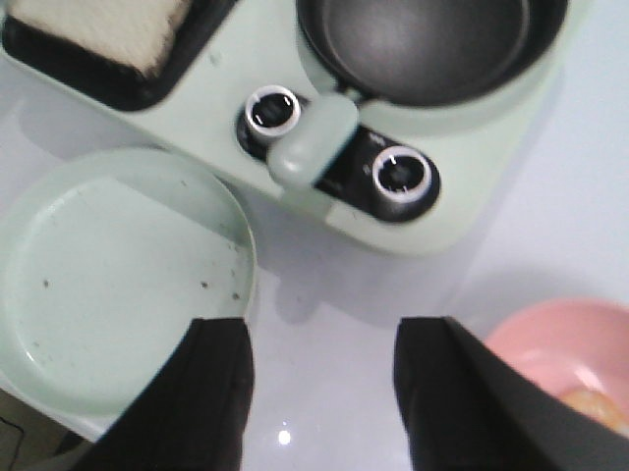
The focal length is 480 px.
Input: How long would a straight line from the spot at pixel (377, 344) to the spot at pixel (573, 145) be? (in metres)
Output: 0.201 metres
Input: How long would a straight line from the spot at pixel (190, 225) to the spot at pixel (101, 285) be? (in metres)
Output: 0.072 metres
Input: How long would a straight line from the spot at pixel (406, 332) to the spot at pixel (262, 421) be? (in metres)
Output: 0.238 metres
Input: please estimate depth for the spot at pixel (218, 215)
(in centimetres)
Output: 34.3 centimetres
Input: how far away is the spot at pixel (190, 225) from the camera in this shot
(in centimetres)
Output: 34.3 centimetres
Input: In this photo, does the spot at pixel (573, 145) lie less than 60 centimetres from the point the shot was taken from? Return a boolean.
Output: True
